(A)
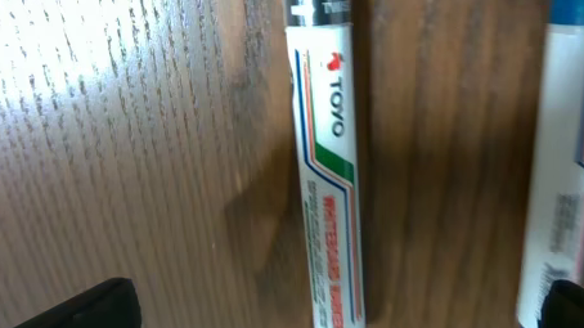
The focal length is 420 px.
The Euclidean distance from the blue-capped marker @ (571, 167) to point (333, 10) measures 0.07 m.
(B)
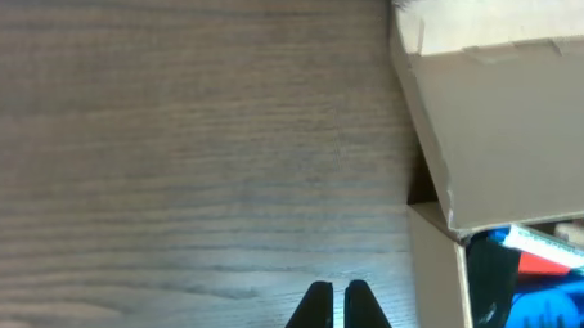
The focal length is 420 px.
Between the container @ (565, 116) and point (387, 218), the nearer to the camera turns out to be the container @ (565, 116).
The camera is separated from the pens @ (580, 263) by 0.24 m.
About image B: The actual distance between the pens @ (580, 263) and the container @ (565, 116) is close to 0.09 m.
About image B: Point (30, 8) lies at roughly 0.29 m from the camera.
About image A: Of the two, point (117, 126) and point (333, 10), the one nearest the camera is point (333, 10).
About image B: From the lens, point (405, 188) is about 0.29 m away.
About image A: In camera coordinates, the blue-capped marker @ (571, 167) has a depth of 0.10 m.
